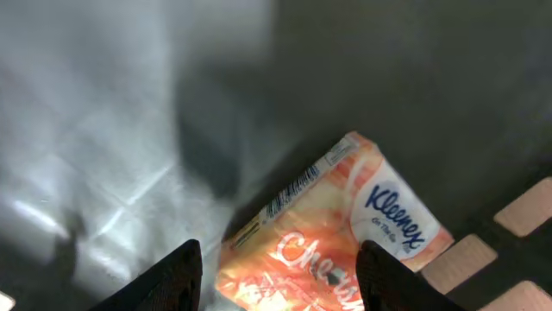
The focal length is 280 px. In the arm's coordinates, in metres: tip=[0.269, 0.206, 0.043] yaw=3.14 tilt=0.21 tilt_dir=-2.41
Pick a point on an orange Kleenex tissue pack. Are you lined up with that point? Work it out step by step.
Orange Kleenex tissue pack: pixel (335, 229)
Spot straight below the gripper: (274, 250)
Offset right in the image ≈ 0.021 m
Offset up in the image ≈ 0.007 m
Image right, in the arm's axes = (cos(yaw), sin(yaw)) = (cos(3.14), sin(3.14)) = (-1.000, 0.002)
Image up, in the arm's axes = (-sin(yaw), cos(yaw)) = (-0.002, -1.000)
Move = offset right × image right + offset up × image up = 0.021 × (-1.000, 0.002) + 0.007 × (-0.002, -1.000) = (-0.021, -0.007) m
New position = tip + move = (0.269, 0.206) + (-0.021, -0.007) = (0.248, 0.199) m
Distance to move = √((-0.021)² + (-0.007)²) = 0.022 m
Lined up (within 0.02 m)? 0.022 ≥ 0.02, so no
